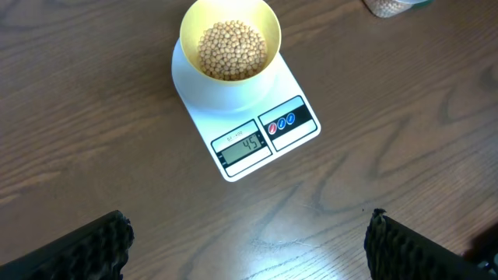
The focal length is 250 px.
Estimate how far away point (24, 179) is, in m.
0.34
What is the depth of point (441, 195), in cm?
35.6
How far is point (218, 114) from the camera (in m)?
0.34
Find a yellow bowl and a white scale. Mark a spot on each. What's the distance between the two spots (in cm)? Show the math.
Yellow bowl: at (205, 16), depth: about 32.3 cm
White scale: at (251, 135), depth: about 34.2 cm
Gap across the image: about 16.4 cm
Depth gap = 34.2 - 32.3 = 1.9 cm
Distance = sqrt(gap across the image^2 + depth gap^2) = sqrt(16.4^2 + 1.9^2) = 16.5 cm
